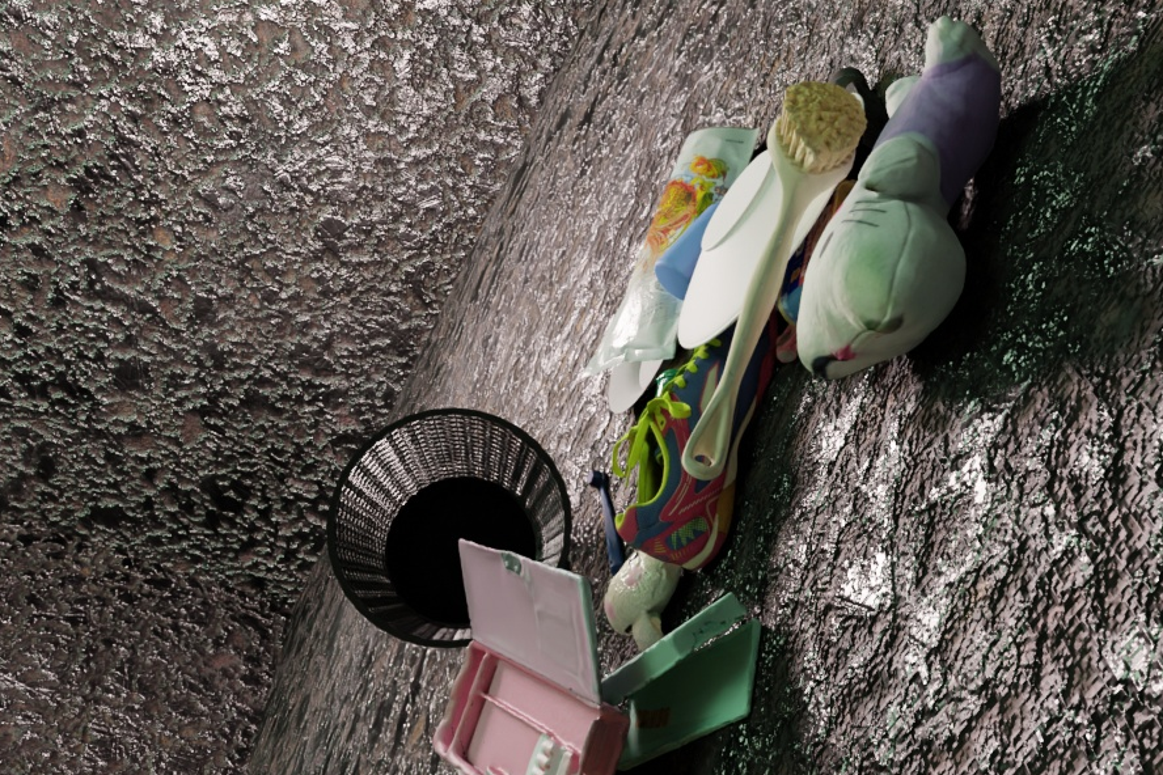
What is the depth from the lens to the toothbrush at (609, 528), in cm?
113.9
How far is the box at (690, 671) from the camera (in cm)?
82.8
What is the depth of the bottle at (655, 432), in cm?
102.6
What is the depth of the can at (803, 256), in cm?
83.3
